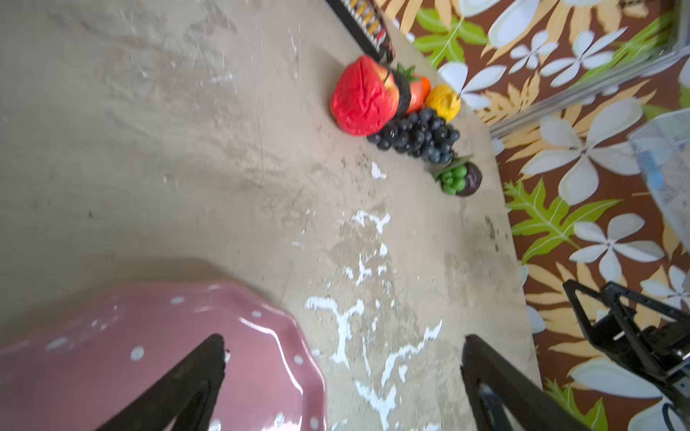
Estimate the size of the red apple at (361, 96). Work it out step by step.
True size ≈ 6.9 cm
Opposite edges: (338, 81), (392, 118)
Size in pixels = √((392 − 338)² + (118 − 81)²) = 65 px
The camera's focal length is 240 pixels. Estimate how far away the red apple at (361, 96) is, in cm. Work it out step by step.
Depth = focal length × true size ÷ size in pixels = 240 × 6.9 ÷ 65 = 25.5 cm
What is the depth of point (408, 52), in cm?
48.4
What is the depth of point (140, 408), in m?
0.061
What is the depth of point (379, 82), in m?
0.247
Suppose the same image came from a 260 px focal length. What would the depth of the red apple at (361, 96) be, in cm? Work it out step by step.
Depth = focal length × true size ÷ size in pixels = 260 × 6.9 ÷ 65 = 27.6 cm
